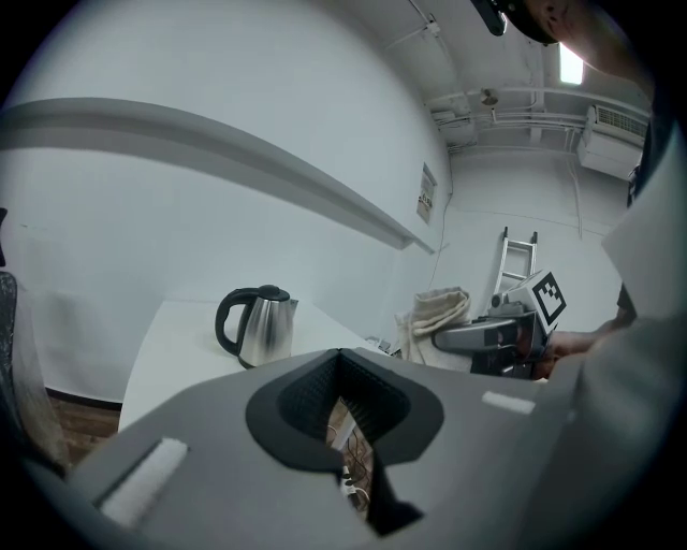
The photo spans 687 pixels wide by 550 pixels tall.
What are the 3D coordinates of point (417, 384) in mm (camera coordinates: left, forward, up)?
(-34, 63, -51)

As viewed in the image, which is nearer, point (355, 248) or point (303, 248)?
point (303, 248)

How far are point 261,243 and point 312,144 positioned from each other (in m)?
0.50

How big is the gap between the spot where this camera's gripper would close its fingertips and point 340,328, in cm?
69.8

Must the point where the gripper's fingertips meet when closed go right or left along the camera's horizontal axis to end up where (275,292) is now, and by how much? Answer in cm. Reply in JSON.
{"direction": "left", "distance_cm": 17.5}

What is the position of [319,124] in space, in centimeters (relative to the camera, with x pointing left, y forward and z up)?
(10.4, 57.4, 67.6)

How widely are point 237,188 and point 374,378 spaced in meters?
0.80

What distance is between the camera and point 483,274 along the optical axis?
4.852ft

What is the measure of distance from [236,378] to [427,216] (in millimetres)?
1900

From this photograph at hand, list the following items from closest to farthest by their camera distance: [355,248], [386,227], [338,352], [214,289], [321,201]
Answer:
[338,352], [214,289], [321,201], [355,248], [386,227]

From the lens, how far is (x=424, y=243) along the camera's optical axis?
1.57 metres

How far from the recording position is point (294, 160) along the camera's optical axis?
1.970ft

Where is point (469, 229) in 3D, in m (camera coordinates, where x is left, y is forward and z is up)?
(-1.527, 1.624, 0.535)

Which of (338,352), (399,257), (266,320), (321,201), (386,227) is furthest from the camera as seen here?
(399,257)

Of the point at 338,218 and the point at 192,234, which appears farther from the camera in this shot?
the point at 338,218

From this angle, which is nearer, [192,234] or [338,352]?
[338,352]

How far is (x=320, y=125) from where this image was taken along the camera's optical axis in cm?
57.9

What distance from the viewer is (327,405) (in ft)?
0.29

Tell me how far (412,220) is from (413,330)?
1.32 m

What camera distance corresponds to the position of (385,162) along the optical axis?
911 mm

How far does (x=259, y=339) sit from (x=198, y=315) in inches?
14.76

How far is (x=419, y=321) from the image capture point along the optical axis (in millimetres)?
189

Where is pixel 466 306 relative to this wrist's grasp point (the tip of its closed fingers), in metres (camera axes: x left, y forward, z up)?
(-0.137, 0.051, 0.015)

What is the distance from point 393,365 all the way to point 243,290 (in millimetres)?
379

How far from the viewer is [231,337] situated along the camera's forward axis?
451 mm

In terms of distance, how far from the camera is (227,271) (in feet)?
2.10

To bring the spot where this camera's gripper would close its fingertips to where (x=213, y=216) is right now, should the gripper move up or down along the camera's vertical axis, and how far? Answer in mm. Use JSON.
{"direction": "up", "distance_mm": 290}
